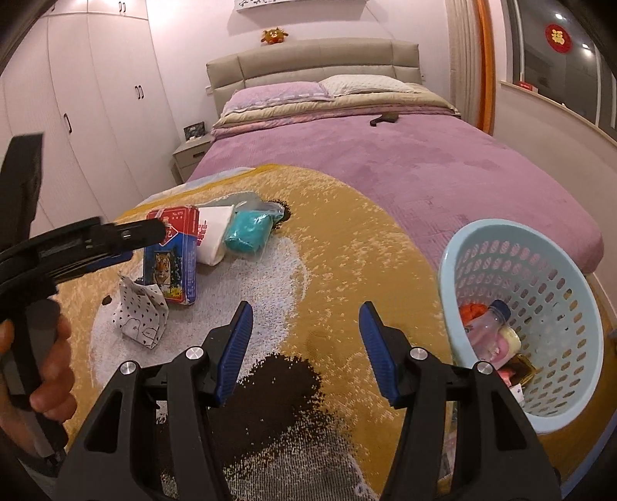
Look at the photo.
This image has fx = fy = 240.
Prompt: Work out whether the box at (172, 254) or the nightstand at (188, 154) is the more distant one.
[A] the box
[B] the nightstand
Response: [B]

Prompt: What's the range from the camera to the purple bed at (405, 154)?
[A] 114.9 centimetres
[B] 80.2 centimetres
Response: [B]

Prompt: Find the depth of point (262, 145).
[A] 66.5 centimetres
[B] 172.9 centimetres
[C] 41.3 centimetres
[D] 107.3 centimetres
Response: [D]

